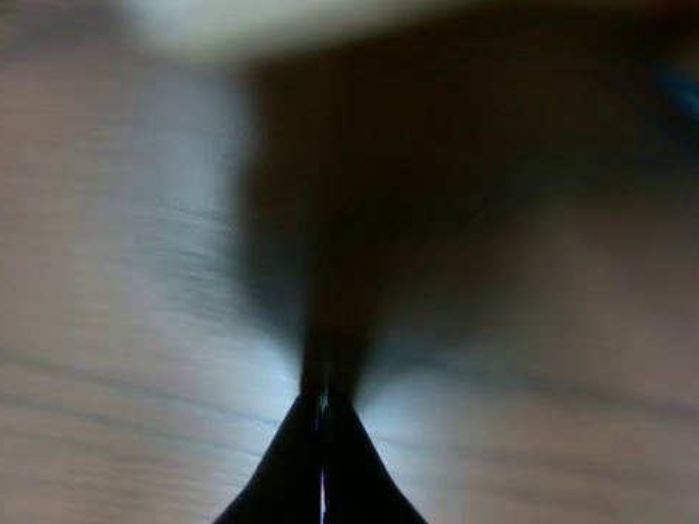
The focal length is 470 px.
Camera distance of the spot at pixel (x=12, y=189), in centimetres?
The spot at pixel (x=12, y=189) sits about 7.6 centimetres away.
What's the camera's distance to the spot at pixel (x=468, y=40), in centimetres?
6.1 centimetres.
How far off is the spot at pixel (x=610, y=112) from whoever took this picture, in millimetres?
Looks like 65 millimetres.
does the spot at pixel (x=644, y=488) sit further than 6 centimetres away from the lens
yes
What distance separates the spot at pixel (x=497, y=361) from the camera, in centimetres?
About 8.7 centimetres from the camera.
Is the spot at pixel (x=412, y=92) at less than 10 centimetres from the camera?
yes
